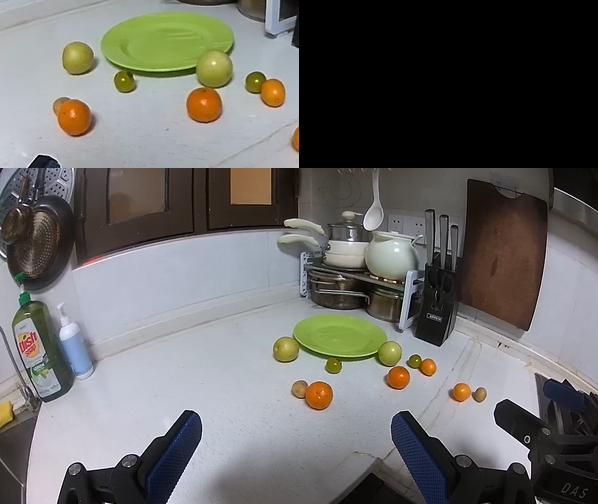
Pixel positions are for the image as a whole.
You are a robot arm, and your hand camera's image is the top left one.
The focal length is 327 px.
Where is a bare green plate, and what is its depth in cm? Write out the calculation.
Position in the image: (167, 43)
Edges: (99, 46), (234, 38)
Size in pixels = sqrt((234 - 99)^2 + (46 - 38)^2) = 135 px
Actual size ≈ 21.8 cm
Distance from the camera = focal length * actual size / size in pixels = 327 * 21.8 / 135 = 52.8 cm
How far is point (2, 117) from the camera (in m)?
0.379
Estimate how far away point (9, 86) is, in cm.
44.5
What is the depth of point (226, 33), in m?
0.547
